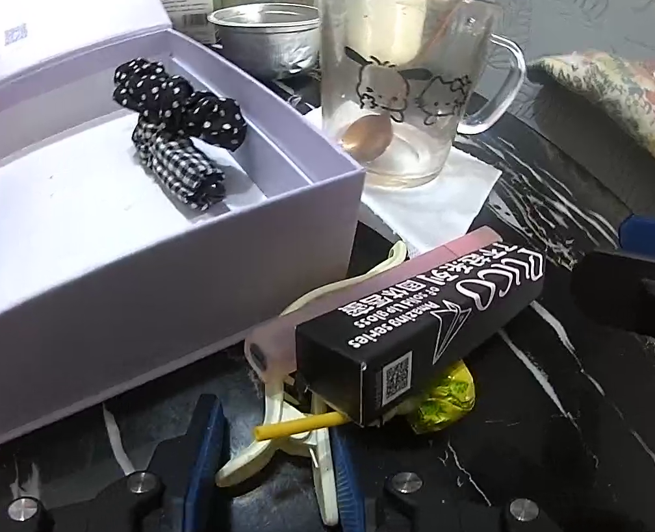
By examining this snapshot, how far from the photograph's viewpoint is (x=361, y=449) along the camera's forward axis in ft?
0.29

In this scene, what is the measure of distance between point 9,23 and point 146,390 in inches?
11.37

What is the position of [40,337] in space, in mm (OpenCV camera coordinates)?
(-76, 18, 85)

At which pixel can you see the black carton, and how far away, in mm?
(421,322), 98 mm

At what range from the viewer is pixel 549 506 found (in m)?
0.11

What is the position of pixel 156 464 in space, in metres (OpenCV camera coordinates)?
(-0.039, 0.046, 0.078)

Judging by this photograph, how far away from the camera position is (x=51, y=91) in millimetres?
207

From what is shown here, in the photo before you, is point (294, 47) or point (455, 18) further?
point (294, 47)

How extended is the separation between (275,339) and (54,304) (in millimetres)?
60

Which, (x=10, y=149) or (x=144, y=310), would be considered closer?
(x=144, y=310)

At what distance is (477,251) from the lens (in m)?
0.16

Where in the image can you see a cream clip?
[271, 442]

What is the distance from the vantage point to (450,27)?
0.14 metres

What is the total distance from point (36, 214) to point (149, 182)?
6.7 cm

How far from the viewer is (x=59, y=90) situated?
0.21 meters

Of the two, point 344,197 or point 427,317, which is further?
point 344,197

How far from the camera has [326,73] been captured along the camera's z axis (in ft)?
0.59

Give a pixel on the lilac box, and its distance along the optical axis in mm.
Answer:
(115, 312), 97 mm

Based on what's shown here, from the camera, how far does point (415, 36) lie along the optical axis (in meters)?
0.14

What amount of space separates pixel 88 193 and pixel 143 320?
0.12 m
